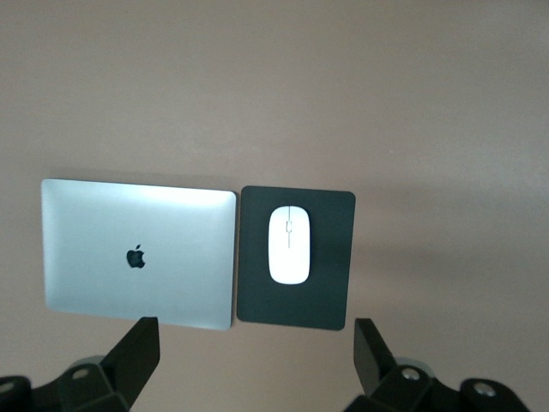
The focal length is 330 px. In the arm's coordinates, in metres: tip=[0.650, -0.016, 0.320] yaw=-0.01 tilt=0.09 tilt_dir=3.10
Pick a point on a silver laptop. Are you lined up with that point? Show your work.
Silver laptop: at (134, 251)
Spot straight below the gripper: (290, 234)
Offset right in the picture ≈ -0.237 m
Offset up in the picture ≈ -0.024 m
Picture right, in the arm's axes = (cos(yaw), sin(yaw)) = (cos(-0.01), sin(-0.01)) = (1.000, -0.010)
Picture up, in the arm's axes = (-sin(yaw), cos(yaw)) = (0.010, 1.000)
Move = offset right × picture right + offset up × picture up = -0.237 × (1.000, -0.010) + (-0.024) × (0.010, 1.000) = (-0.237, -0.022) m
Target = tip + move = (0.650, -0.016) + (-0.237, -0.022) = (0.413, -0.038) m
Distance to move = √((-0.237)² + (-0.022)²) = 0.238 m
Lined up (within 0.02 m)? 0.238 ≥ 0.02, so no
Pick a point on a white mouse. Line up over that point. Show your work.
White mouse: at (288, 223)
Spot straight below the gripper: (290, 234)
Offset right in the picture ≈ -0.003 m
Offset up in the picture ≈ 0.016 m
Picture right, in the arm's axes = (cos(yaw), sin(yaw)) = (cos(-0.01), sin(-0.01)) = (1.000, -0.010)
Picture up, in the arm's axes = (-sin(yaw), cos(yaw)) = (0.010, 1.000)
Move = offset right × picture right + offset up × picture up = -0.003 × (1.000, -0.010) + 0.016 × (0.010, 1.000) = (-0.003, 0.016) m
Target = tip + move = (0.650, -0.016) + (-0.003, 0.016) = (0.647, 0.000) m
Distance to move = √((-0.003)² + 0.016²) = 0.016 m
Lined up before moving (within 0.02 m)? 0.016 < 0.02, so yes
